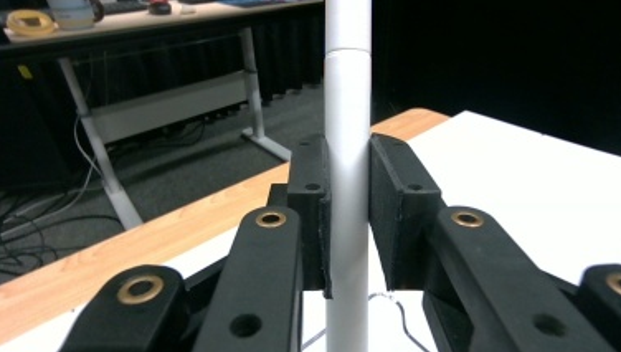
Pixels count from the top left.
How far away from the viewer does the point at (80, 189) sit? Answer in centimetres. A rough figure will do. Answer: The depth is 172 cm.
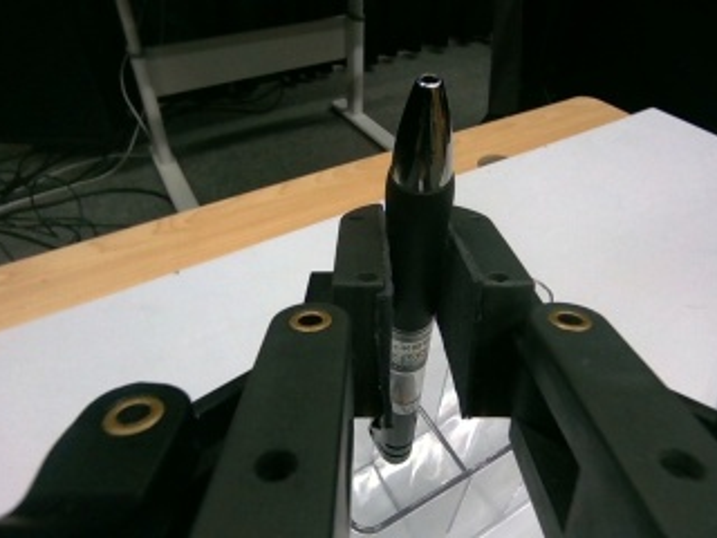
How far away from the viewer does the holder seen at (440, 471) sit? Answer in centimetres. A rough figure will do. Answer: The depth is 17 cm.
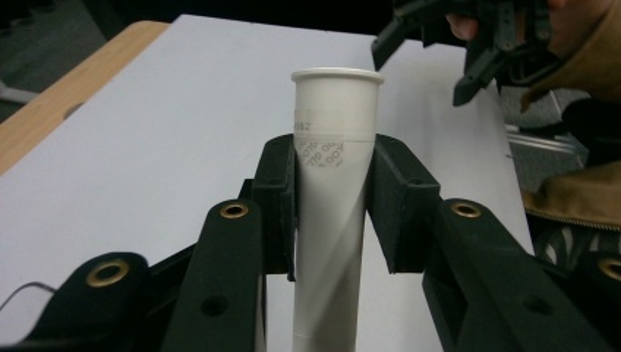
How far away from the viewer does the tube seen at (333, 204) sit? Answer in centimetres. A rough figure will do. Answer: The depth is 9 cm.
